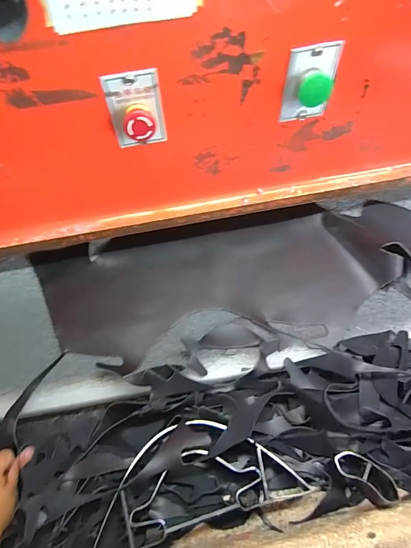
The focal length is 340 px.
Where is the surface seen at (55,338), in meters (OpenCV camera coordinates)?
(-0.233, 0.102, 0.515)

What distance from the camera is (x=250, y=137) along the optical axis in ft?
1.554

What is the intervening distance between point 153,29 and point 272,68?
140 millimetres

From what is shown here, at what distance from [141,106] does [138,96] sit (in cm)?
1.3

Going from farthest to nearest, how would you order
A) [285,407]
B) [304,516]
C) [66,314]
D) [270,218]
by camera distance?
[270,218] > [66,314] > [285,407] > [304,516]

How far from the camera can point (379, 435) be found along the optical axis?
1.411 ft

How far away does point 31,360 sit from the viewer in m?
0.498

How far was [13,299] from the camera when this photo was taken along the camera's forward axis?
0.552 meters

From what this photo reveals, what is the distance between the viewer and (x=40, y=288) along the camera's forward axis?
0.564 metres

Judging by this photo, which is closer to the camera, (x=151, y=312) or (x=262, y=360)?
(x=262, y=360)

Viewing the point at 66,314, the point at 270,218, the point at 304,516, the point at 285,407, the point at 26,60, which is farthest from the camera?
the point at 270,218

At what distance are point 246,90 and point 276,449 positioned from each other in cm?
46.3

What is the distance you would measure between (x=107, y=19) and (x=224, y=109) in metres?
0.160

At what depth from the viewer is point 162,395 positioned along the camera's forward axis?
0.468 meters

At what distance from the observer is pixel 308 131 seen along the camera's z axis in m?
0.479

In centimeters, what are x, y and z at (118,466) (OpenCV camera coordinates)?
(-11.3, 25.1, 42.4)

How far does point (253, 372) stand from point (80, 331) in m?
0.273

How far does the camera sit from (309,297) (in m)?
0.533

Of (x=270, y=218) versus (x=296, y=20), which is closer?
(x=296, y=20)

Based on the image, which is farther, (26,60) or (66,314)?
(66,314)

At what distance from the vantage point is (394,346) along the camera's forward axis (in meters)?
0.495

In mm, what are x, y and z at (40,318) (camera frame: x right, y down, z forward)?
(-266, 72, 535)

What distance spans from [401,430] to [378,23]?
49.8cm
